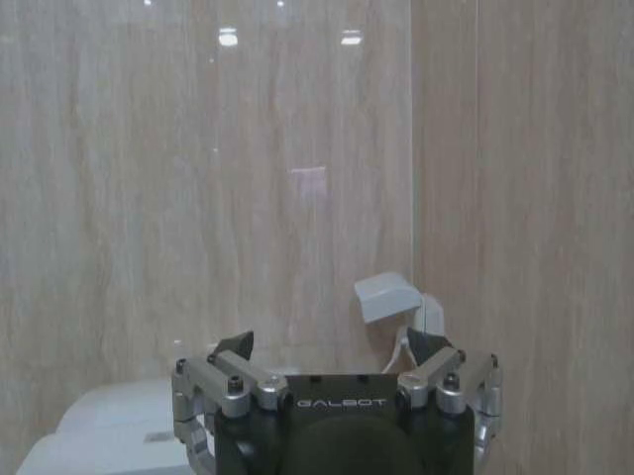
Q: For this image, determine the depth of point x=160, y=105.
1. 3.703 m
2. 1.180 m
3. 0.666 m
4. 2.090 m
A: 3
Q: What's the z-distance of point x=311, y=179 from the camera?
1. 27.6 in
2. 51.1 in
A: 1
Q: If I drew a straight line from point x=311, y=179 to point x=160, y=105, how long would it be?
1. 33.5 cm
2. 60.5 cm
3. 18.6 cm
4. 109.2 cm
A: 1
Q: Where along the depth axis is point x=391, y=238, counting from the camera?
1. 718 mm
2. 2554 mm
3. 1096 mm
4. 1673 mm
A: 1
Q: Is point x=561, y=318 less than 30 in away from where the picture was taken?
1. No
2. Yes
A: 2
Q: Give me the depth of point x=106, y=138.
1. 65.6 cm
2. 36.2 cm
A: 1
